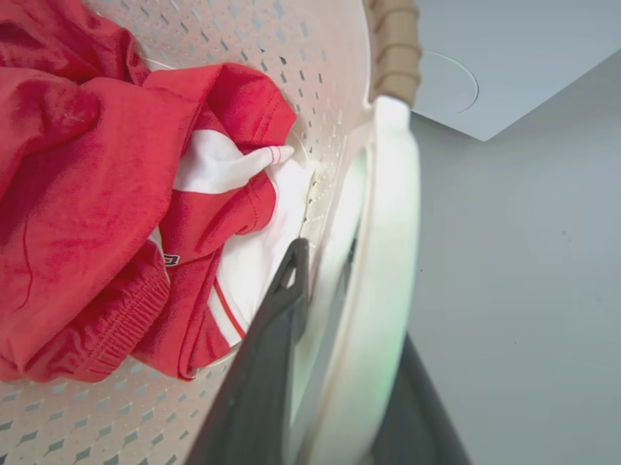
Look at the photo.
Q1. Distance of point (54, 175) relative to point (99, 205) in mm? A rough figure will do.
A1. 42 mm

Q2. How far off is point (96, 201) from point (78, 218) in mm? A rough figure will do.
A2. 17 mm

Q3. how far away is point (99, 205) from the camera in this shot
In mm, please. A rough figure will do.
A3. 186 mm

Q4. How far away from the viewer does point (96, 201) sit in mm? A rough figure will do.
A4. 187 mm

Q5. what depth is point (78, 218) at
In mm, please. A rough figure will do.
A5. 190 mm

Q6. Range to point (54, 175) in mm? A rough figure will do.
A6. 197 mm

